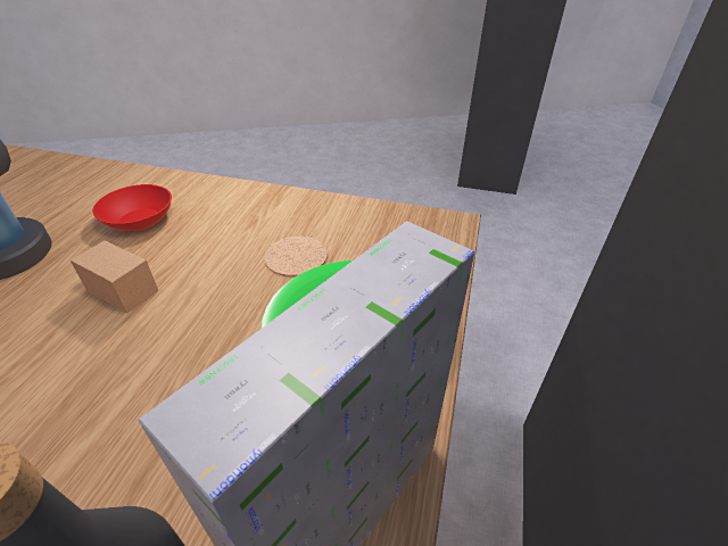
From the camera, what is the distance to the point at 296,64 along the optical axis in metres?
2.504

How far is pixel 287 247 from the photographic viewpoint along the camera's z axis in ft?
2.403

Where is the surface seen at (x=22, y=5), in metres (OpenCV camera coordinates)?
(-1.640, -1.285, 2.123)

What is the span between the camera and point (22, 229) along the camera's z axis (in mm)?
709

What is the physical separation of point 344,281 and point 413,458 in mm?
232

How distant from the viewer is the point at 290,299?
0.627m

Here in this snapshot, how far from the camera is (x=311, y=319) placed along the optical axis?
0.249 metres

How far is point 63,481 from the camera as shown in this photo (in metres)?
0.445

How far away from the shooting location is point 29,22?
7.121 ft

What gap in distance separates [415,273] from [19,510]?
8.39 inches

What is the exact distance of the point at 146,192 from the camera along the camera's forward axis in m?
0.821

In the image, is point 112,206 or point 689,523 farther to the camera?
point 112,206

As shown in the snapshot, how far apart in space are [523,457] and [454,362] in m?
0.728

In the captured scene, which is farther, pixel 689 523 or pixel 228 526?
pixel 689 523

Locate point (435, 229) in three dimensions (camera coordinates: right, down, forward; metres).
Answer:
(0.125, -0.077, 0.780)

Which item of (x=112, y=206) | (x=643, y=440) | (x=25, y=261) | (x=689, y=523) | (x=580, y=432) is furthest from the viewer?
(x=112, y=206)

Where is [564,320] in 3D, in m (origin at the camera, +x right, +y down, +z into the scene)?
(0.678, 0.159, 1.494)

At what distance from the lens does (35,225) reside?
28.47 inches

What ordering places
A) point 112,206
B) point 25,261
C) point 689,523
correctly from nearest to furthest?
point 689,523, point 25,261, point 112,206

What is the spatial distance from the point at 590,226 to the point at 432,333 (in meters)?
1.875

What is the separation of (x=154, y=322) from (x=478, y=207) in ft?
5.489

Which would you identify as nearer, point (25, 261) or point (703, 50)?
point (703, 50)

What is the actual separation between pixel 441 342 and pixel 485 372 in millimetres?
1076
